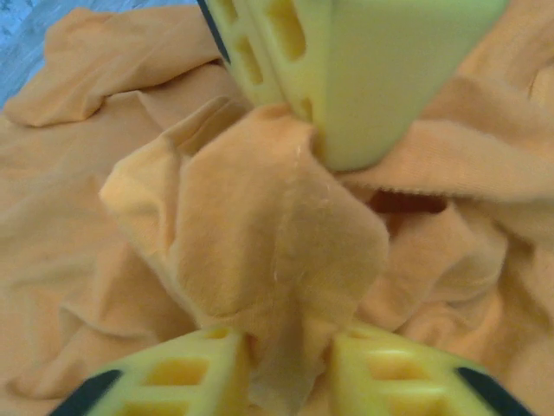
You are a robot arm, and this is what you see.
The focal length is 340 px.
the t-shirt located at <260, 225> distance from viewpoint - 6.8cm
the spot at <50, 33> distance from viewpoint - 35.9cm
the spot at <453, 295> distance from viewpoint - 13.3cm
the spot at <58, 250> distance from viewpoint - 19.4cm
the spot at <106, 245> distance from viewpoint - 16.3cm
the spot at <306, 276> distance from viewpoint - 7.5cm
